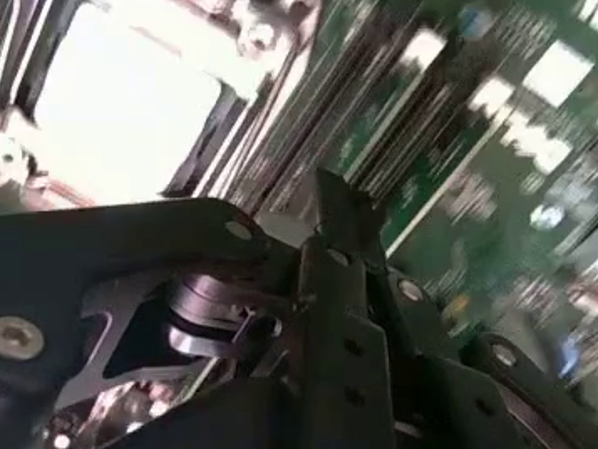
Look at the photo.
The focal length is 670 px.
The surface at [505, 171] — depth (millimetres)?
193 millimetres.
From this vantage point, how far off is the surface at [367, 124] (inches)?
7.4 inches.
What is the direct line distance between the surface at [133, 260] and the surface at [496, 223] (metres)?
0.134 metres.
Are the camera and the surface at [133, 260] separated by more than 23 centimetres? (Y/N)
N.
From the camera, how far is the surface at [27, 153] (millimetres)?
196 millimetres.
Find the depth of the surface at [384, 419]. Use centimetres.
8.3 centimetres.
